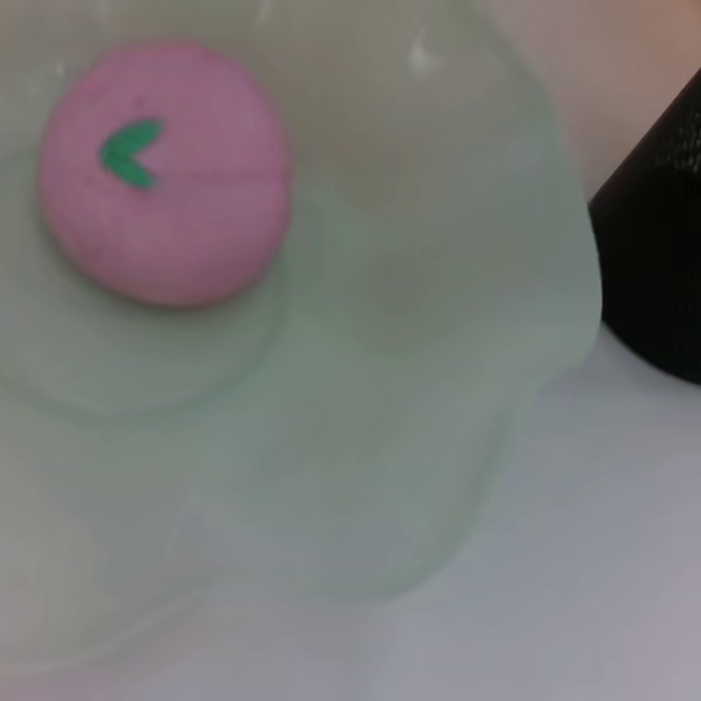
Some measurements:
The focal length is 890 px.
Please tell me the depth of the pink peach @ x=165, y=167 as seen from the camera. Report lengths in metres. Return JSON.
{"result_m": 0.207}

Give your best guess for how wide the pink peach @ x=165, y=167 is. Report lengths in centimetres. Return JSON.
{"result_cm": 6.1}

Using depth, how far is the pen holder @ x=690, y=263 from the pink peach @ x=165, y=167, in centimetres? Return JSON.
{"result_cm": 13.8}

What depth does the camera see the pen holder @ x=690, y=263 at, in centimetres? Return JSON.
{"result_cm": 23.5}

